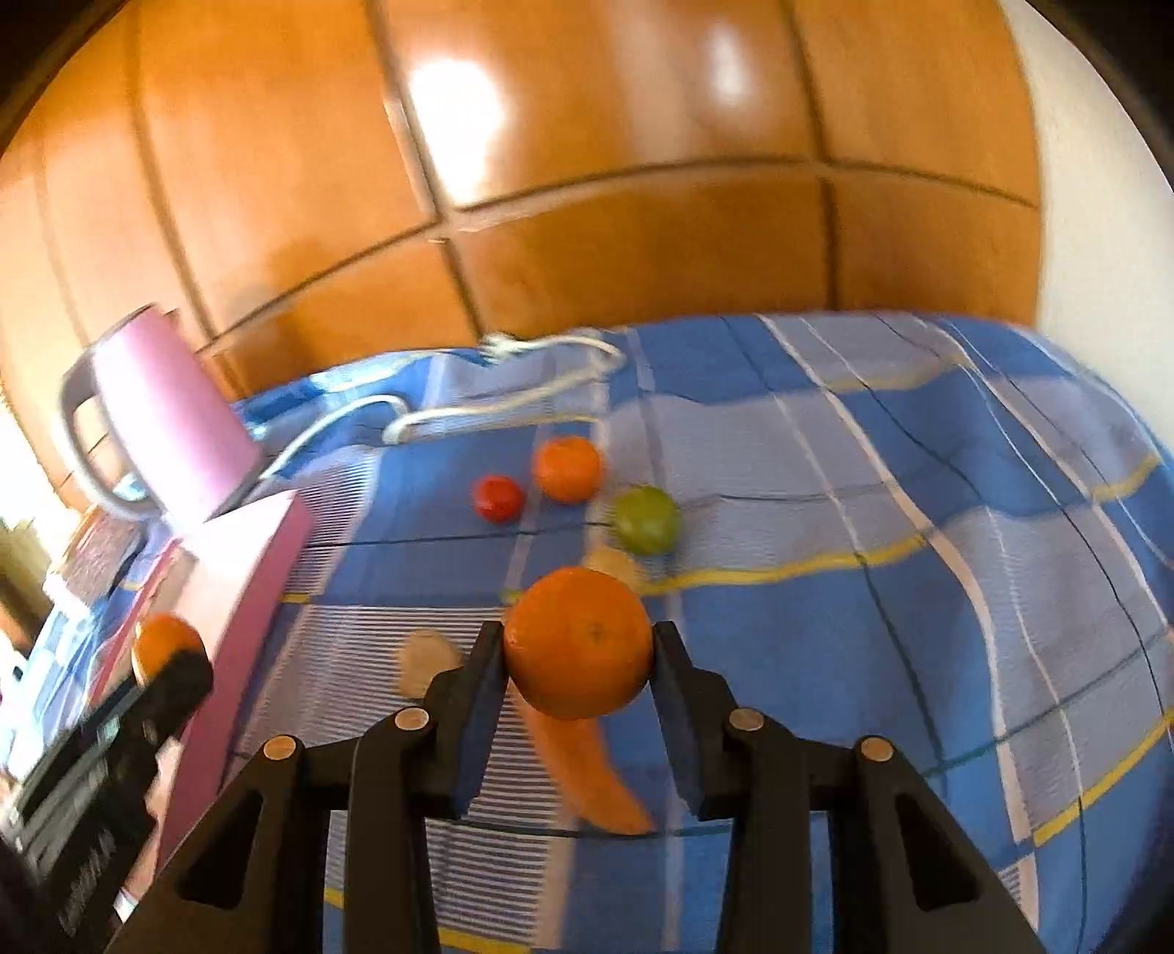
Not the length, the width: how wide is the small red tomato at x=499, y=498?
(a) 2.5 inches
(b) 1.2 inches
(b) 1.2 inches

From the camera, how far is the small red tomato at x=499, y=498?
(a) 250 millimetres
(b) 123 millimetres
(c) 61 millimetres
(a) 250 millimetres

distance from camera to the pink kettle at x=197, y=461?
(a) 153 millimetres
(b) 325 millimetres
(b) 325 millimetres

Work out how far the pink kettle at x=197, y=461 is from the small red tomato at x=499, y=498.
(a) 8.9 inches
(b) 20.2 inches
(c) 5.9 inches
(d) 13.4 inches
(d) 13.4 inches

